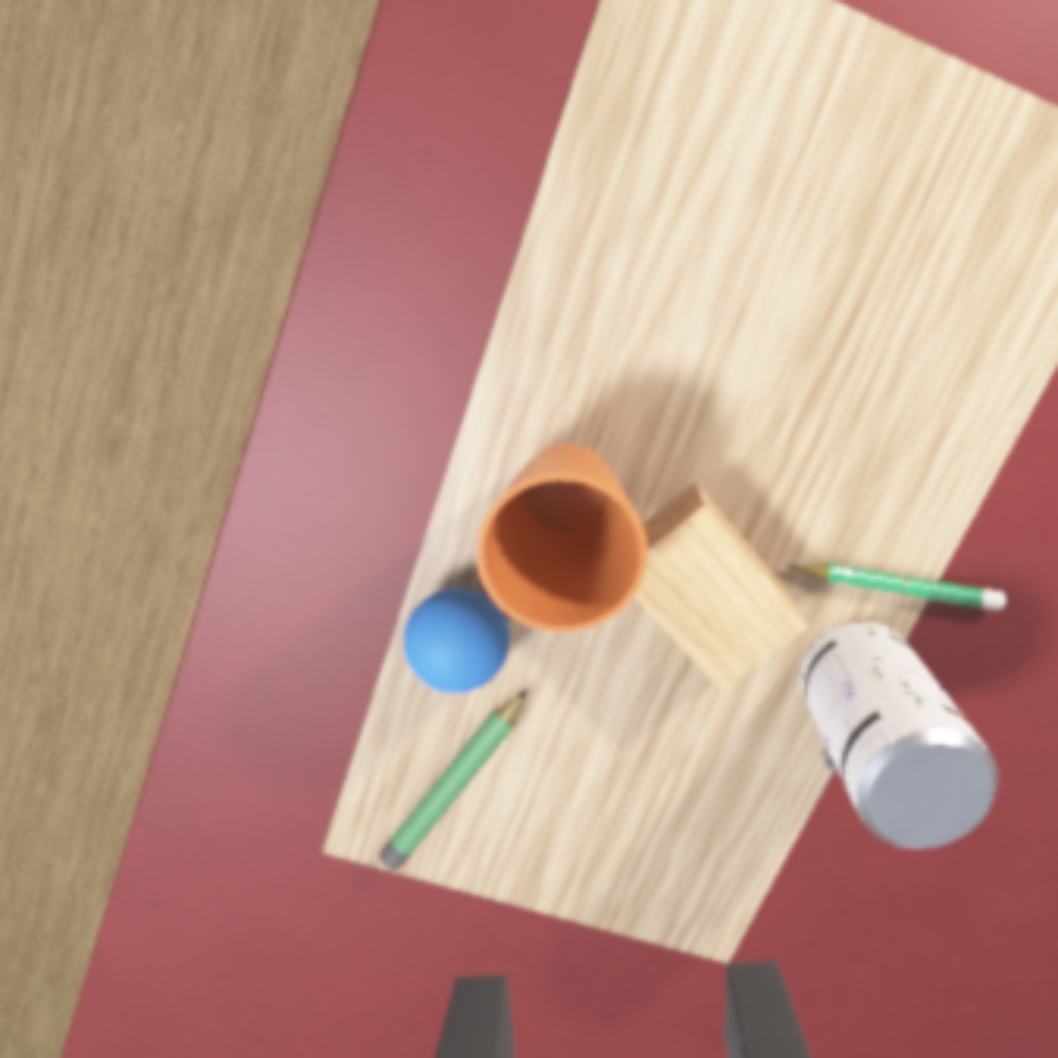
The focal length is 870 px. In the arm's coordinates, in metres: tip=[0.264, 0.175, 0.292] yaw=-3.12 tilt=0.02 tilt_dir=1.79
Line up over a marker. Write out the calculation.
Marker: pixel (452, 780)
Spot straight below the gripper: (592, 426)
Offset right in the picture ≈ -0.091 m
Offset up in the picture ≈ -0.204 m
Picture right, in the arm's axes = (cos(yaw), sin(yaw)) = (cos(-3.12), sin(-3.12)) = (-1.000, -0.022)
Picture up, in the arm's axes = (-sin(yaw), cos(yaw)) = (0.022, -1.000)
Move = offset right · picture right + offset up · picture up = -0.091 · (-1.000, -0.022) + (-0.204) · (0.022, -1.000) = (0.087, 0.206) m
Target = tip + move = (0.264, 0.175) + (0.087, 0.206) = (0.351, 0.381) m
Length of the move = √(0.087² + 0.206²) = 0.224 m
Lined up before the move (within 0.02 m)? 0.224 ≥ 0.02, so no
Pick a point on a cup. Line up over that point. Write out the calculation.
Cup: pixel (561, 543)
Spot straight below the gripper: (592, 426)
Offset right in the picture ≈ -0.019 m
Offset up in the picture ≈ -0.059 m
Picture right, in the arm's axes = (cos(yaw), sin(yaw)) = (cos(-3.12), sin(-3.12)) = (-1.000, -0.022)
Picture up, in the arm's axes = (-sin(yaw), cos(yaw)) = (0.022, -1.000)
Move = offset right · picture right + offset up · picture up = -0.019 · (-1.000, -0.022) + (-0.059) · (0.022, -1.000) = (0.018, 0.059) m
Target = tip + move = (0.264, 0.175) + (0.018, 0.059) = (0.282, 0.234) m
Length of the move = √(0.018² + 0.059²) = 0.062 m
Lined up before the move (within 0.02 m)? 0.062 ≥ 0.02, so no
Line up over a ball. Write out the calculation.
Ball: pixel (458, 640)
Spot straight below the gripper: (592, 426)
Offset right in the picture ≈ -0.072 m
Offset up in the picture ≈ -0.094 m
Picture right, in the arm's axes = (cos(yaw), sin(yaw)) = (cos(-3.12), sin(-3.12)) = (-1.000, -0.022)
Picture up, in the arm's axes = (-sin(yaw), cos(yaw)) = (0.022, -1.000)
Move = offset right · picture right + offset up · picture up = -0.072 · (-1.000, -0.022) + (-0.094) · (0.022, -1.000) = (0.070, 0.096) m
Target = tip + move = (0.264, 0.175) + (0.070, 0.096) = (0.334, 0.271) m
Length of the move = √(0.070² + 0.096²) = 0.119 m
Lined up before the move (within 0.02 m)? 0.119 ≥ 0.02, so no
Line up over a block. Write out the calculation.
Block: pixel (712, 590)
Spot straight below the gripper: (592, 426)
Offset right in the picture ≈ 0.057 m
Offset up in the picture ≈ -0.078 m
Picture right, in the arm's axes = (cos(yaw), sin(yaw)) = (cos(-3.12), sin(-3.12)) = (-1.000, -0.022)
Picture up, in the arm's axes = (-sin(yaw), cos(yaw)) = (0.022, -1.000)
Move = offset right · picture right + offset up · picture up = 0.057 · (-1.000, -0.022) + (-0.078) · (0.022, -1.000) = (-0.059, 0.077) m
Target = tip + move = (0.264, 0.175) + (-0.059, 0.077) = (0.205, 0.252) m
Length of the move = √((-0.059)² + 0.077²) = 0.097 m
Lined up before the move (within 0.02 m)? 0.097 ≥ 0.02, so no
